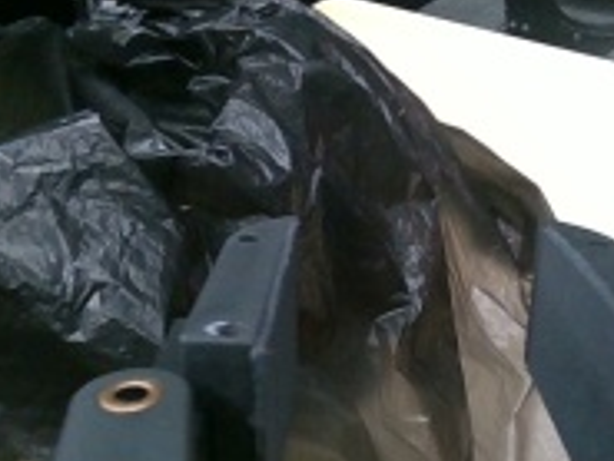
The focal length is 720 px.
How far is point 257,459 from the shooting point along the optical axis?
2.82 inches

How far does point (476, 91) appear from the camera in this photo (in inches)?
20.68

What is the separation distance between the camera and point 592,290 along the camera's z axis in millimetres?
81

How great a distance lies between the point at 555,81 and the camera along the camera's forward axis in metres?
0.50

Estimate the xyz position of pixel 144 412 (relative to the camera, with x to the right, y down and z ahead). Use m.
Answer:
(-0.014, 0.016, 0.064)

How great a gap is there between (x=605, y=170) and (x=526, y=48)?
16.7cm

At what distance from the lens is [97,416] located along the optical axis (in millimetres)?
64

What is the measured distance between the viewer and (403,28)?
636mm

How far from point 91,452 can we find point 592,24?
181.5cm

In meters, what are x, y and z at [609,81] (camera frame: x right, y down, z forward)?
(0.207, -0.102, 0.482)

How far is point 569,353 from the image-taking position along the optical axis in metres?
0.09

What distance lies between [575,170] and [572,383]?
37.3cm

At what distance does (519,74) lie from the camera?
524 millimetres

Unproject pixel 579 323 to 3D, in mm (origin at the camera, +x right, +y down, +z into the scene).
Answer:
(32, 11, 84)

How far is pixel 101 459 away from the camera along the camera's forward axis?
0.06m
